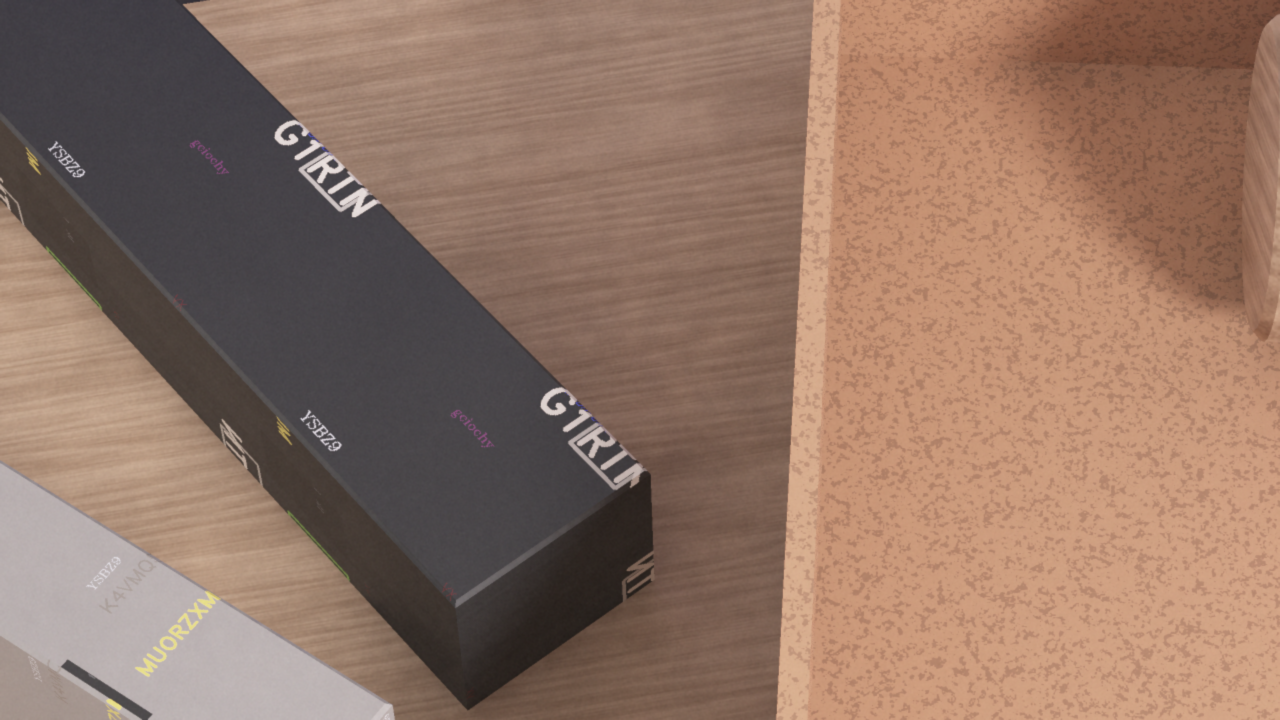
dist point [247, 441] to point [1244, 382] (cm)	19.2
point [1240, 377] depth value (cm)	68.9
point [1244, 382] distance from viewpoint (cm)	68.9
